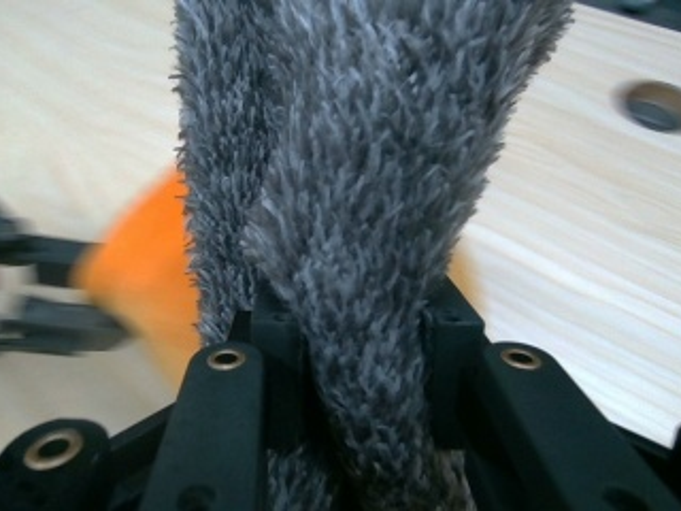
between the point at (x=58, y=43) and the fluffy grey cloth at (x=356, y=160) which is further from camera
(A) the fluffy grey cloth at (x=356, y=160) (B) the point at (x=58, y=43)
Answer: B
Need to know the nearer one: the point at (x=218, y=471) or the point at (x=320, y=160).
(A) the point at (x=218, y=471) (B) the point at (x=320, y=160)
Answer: A
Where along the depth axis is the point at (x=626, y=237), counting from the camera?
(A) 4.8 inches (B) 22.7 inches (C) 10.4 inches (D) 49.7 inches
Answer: C
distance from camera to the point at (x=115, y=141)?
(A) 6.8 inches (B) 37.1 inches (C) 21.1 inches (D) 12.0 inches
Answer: D
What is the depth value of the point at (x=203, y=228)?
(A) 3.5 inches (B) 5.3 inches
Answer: A
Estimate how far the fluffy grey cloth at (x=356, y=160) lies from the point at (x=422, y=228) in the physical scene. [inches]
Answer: 0.6 inches
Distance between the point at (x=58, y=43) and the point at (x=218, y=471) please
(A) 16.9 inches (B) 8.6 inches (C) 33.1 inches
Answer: A
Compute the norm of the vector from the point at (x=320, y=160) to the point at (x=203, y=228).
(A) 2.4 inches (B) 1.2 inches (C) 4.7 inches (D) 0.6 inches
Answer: B
